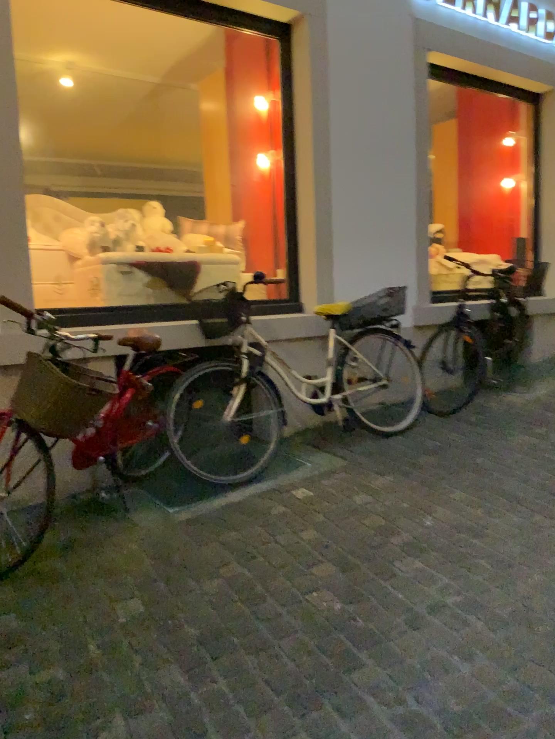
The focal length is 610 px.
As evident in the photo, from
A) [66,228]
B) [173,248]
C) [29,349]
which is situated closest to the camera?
[29,349]

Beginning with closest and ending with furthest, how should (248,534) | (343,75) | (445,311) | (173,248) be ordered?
(248,534)
(173,248)
(343,75)
(445,311)

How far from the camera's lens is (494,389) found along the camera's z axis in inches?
191

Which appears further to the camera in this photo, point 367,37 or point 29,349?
point 367,37

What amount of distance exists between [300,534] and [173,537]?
573 millimetres

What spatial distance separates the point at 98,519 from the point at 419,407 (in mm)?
2325

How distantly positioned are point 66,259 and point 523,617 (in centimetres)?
274

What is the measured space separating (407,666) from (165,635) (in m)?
0.80

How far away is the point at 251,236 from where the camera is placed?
15.9 ft

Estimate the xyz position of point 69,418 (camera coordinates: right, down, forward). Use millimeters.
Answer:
(-816, 226, 2418)

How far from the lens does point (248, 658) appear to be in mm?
1926

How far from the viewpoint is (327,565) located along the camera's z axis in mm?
2434

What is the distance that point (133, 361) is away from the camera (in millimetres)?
3613

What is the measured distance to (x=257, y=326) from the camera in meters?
4.01

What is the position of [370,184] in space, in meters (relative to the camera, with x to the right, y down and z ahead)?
(0.67, -1.27, 4.40)

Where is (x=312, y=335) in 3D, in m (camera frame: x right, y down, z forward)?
(0.24, -0.17, 4.03)

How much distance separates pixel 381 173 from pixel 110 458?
2.77 metres

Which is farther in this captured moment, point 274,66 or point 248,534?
point 274,66

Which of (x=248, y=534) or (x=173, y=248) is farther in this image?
(x=173, y=248)

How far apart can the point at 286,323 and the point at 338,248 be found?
2.30 feet

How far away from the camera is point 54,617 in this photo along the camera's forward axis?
219cm

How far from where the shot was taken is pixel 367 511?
9.50 feet

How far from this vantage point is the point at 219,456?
3.37 metres
